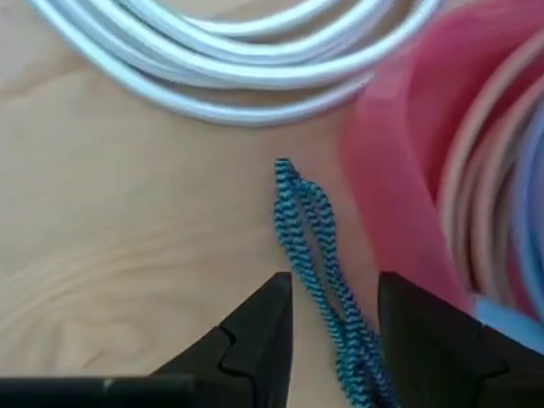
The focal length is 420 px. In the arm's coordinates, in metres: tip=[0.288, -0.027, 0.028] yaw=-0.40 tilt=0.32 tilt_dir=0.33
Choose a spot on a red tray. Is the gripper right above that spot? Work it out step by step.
Red tray: pixel (395, 143)
Going straight down, the gripper lands at: (301, 256)
Offset right in the image ~ 0.024 m
Offset up in the image ~ 0.036 m
Image right, in the arm's axes = (cos(yaw), sin(yaw)) = (cos(-0.40), sin(-0.40)) = (0.921, -0.389)
Image up, in the arm's axes = (-sin(yaw), cos(yaw)) = (0.389, 0.921)
Move = offset right * image right + offset up * image up = 0.024 * (0.921, -0.389) + 0.036 * (0.389, 0.921) = (0.036, 0.024) m
New position = tip + move = (0.288, -0.027) + (0.036, 0.024) = (0.324, -0.003) m
Length of the move = sqrt(0.036**2 + 0.024**2) = 0.043 m
Lined up (within 0.02 m)? 0.043 >= 0.02, so no
